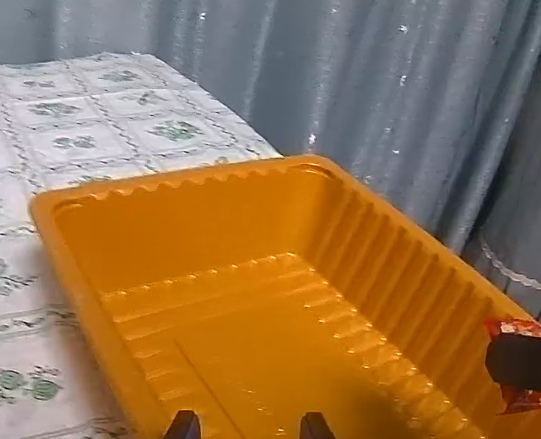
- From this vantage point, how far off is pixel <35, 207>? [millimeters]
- Roughly 285 millimeters
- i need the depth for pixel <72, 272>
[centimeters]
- Roughly 25 centimeters
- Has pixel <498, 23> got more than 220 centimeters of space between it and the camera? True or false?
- False
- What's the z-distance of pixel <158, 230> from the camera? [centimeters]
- Roughly 34 centimeters
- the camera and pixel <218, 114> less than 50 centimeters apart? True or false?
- False
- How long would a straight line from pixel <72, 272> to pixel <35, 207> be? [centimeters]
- Roughly 6 centimeters
